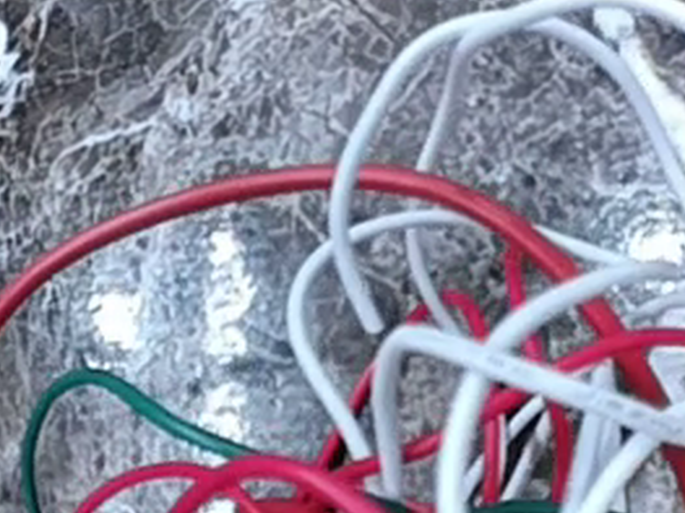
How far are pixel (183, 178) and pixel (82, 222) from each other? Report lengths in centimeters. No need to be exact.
2 cm.
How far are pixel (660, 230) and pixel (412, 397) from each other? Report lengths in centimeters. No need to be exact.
4 cm.
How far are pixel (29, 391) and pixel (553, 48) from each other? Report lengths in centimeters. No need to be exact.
10 cm.
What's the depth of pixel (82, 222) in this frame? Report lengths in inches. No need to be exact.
6 in.
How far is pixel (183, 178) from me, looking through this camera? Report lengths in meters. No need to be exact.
0.15 m.
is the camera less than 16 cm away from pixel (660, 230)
Yes.
